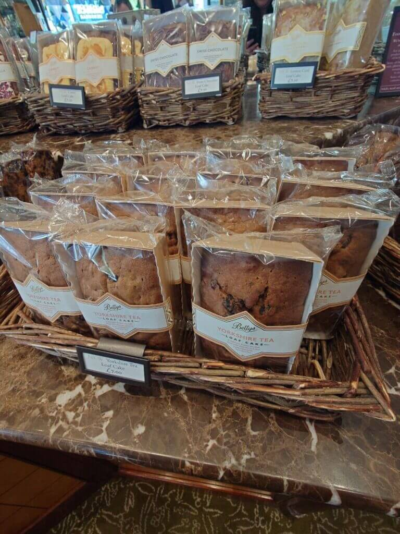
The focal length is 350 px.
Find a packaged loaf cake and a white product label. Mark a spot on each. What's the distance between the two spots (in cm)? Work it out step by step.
Packaged loaf cake: pixel (252, 299), depth ≈ 33.6 cm
White product label: pixel (247, 335), depth ≈ 33.5 cm
Difference across the image ≈ 3.4 cm
Depth difference = 33.6 - 33.5 = 0.1 cm
Straight-line distance = √(difference across the image² + depth difference²) = √(3.4² + 0.1²) = 3.4 cm
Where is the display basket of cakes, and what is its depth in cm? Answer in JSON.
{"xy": [191, 59], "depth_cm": 67.1}
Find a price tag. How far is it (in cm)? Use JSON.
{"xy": [114, 365], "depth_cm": 37.2}
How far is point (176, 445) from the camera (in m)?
0.360
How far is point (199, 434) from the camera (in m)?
0.366
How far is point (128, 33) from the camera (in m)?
0.782
